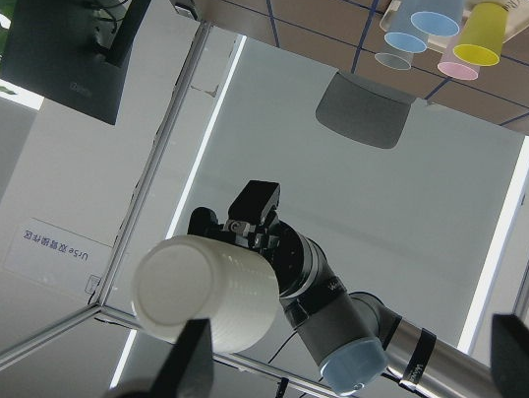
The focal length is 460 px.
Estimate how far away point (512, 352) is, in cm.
12.9
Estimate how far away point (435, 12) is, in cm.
66.6
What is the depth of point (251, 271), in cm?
37.6
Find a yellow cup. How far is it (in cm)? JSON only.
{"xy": [480, 43], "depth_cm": 72.2}
